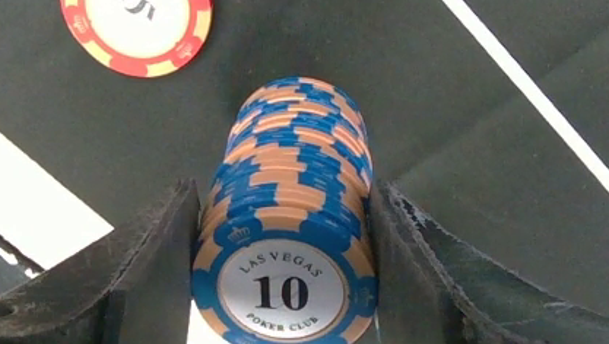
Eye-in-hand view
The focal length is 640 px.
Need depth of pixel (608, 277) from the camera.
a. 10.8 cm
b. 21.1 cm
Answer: b
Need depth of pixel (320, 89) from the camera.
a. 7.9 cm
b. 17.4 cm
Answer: b
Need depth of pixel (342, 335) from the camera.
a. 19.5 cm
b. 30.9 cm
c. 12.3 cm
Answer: c
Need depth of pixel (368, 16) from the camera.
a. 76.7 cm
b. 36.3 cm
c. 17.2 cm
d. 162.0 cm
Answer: c
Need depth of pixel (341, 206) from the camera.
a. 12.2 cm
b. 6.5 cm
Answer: a
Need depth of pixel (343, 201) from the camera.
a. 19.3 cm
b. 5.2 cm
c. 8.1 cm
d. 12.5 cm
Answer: d
